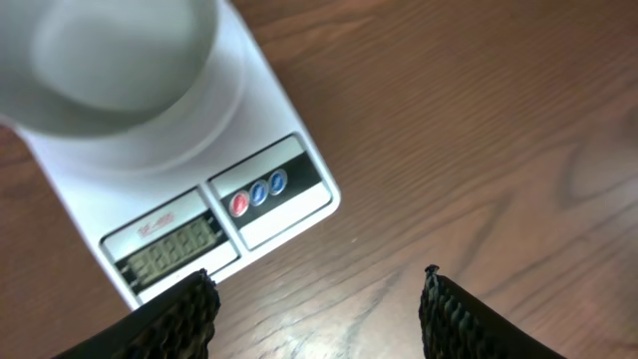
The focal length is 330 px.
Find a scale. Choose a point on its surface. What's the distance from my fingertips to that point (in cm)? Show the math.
Where the fingertips would meet: pixel (318, 294), depth ≈ 9.5 cm
Scale: pixel (186, 208), depth ≈ 20.6 cm
Ahead = object depth - fingertip depth = 20.6 - 9.5 = 11.1 cm
Right of the fingertips ≈ -8.5 cm
Down from the fingertips ≈ -1.5 cm
Straight-line distance = sqrt(ahead^2 + right^2 + down^2) = sqrt(11.1^2 + (-8.5)^2 + (-1.5)^2) = 14.1 cm
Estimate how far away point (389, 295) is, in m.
0.24
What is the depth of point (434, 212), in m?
0.25
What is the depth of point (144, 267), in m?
0.20
